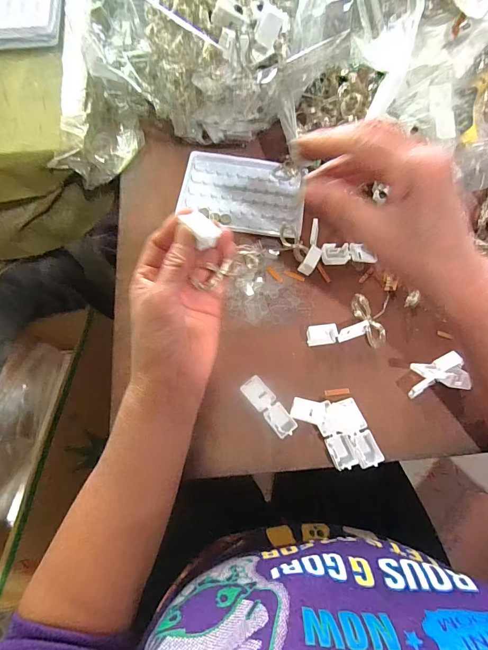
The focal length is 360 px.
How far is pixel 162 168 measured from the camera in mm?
407

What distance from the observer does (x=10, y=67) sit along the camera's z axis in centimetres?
40.7

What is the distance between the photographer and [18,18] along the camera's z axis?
41.6 cm

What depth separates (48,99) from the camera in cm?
38.8

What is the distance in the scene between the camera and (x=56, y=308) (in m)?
0.806

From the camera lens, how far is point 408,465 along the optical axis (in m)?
1.001

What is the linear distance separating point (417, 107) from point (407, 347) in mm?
241

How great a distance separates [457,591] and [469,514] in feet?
2.676

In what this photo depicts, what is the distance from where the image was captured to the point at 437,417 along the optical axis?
0.311 m

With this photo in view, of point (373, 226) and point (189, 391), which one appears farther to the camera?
point (189, 391)

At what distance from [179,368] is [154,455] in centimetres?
6.5

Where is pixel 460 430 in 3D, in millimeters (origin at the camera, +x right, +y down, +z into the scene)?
(186, 91, 307)

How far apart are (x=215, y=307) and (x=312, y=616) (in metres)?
0.213

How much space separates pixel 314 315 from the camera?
1.119 ft

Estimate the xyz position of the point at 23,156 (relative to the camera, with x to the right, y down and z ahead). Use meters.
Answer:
(-0.227, -0.173, 0.367)

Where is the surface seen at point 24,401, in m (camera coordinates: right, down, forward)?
(-0.476, 0.166, 0.776)

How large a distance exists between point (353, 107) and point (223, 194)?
0.152 meters

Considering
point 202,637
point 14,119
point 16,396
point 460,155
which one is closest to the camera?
point 202,637

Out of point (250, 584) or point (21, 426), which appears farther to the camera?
point (21, 426)

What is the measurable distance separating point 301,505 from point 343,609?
29.3 centimetres

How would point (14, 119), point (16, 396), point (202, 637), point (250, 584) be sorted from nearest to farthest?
point (202, 637), point (250, 584), point (14, 119), point (16, 396)

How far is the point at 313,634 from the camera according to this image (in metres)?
0.192

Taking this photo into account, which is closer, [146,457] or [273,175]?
[146,457]
